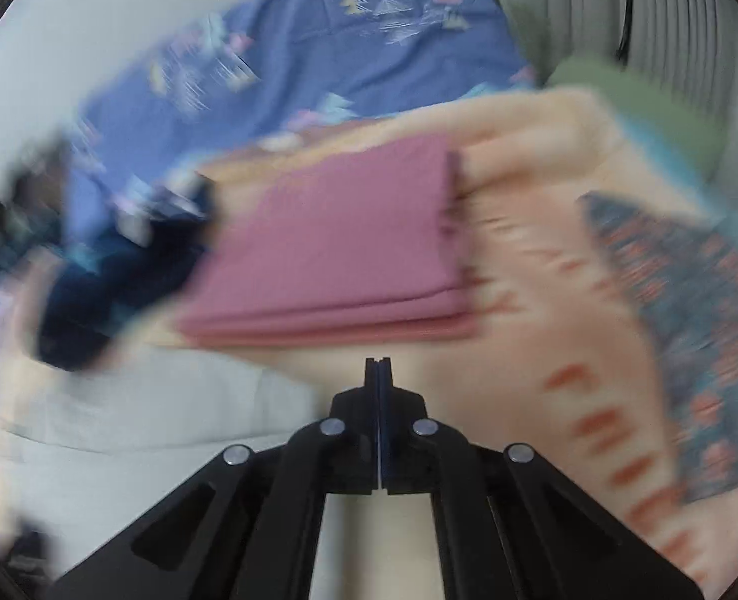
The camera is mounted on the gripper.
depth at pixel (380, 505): 11 centimetres
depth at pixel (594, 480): 9 centimetres
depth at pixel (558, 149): 30 centimetres
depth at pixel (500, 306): 17 centimetres
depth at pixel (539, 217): 26 centimetres
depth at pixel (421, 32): 56 centimetres
